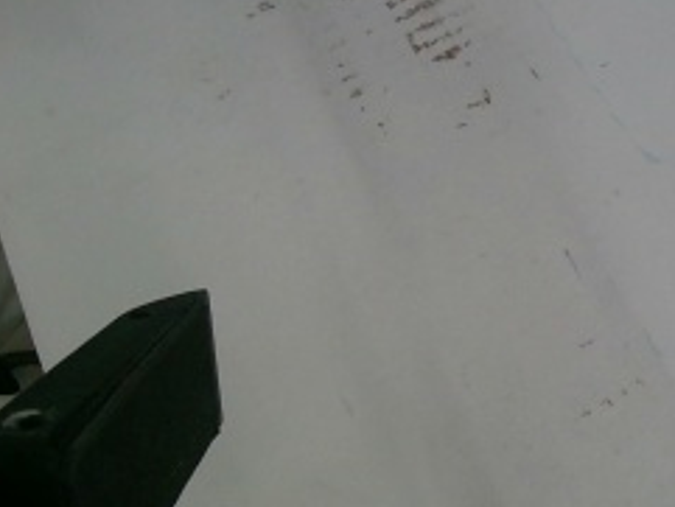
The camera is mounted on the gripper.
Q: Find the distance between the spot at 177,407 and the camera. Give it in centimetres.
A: 8.5 cm
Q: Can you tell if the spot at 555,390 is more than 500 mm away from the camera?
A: No
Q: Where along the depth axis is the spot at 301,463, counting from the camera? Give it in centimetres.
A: 25.9 cm
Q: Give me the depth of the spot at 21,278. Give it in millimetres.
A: 302 mm
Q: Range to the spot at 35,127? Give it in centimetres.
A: 33.1 cm
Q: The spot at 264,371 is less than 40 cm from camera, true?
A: Yes
